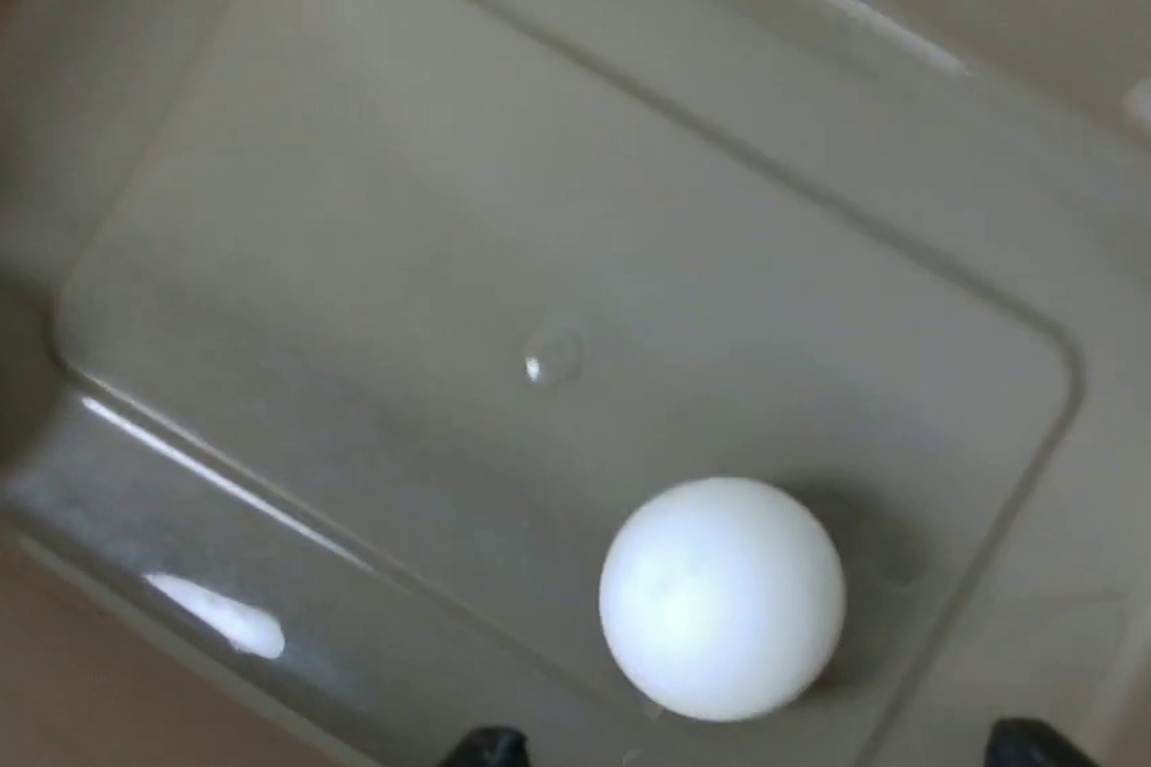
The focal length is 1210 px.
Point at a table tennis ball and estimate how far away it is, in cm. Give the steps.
Pixel: (719, 588)
Opposite edges: (600, 599), (844, 599)
Apparent size = 844 - 600 = 244 px
True size ≈ 3.8 cm
Depth = focal length · true size / apparent size = 1210 · 3.8 / 244 = 18.8 cm
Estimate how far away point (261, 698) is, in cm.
21.9
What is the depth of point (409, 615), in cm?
21.9
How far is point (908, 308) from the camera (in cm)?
21.8
